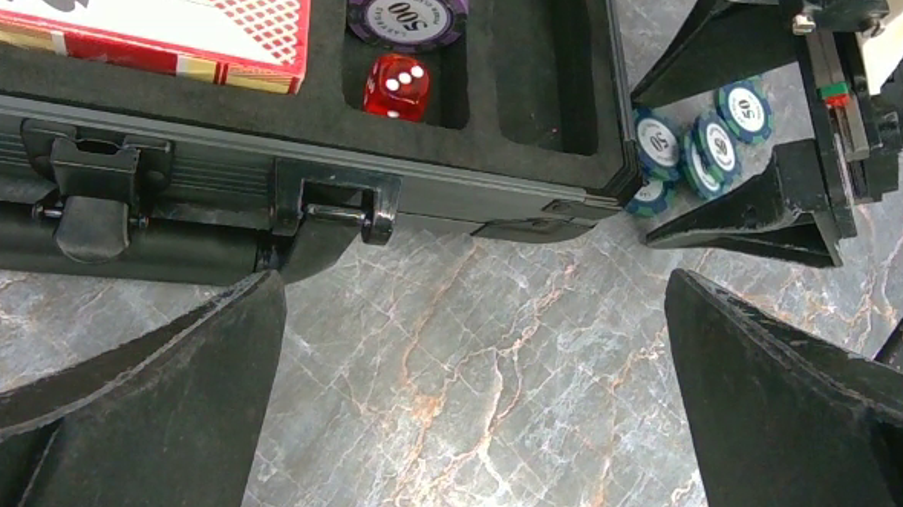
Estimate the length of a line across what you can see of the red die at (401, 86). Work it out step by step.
Actual size: about 1.9 cm
Edge pixels: (368, 81), (428, 91)
Size in pixels = sqrt((428 - 368)^2 + (91 - 81)^2) = 61 px
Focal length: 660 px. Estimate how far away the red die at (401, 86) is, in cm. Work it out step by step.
Distance from the camera = focal length * actual size / size in pixels = 660 * 1.9 / 61 = 20.6 cm
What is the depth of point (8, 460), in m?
0.06
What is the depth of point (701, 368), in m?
0.12
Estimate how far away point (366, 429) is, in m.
0.23
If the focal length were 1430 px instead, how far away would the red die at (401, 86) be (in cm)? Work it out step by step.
Distance from the camera = focal length * actual size / size in pixels = 1430 * 1.9 / 61 = 44.5 cm
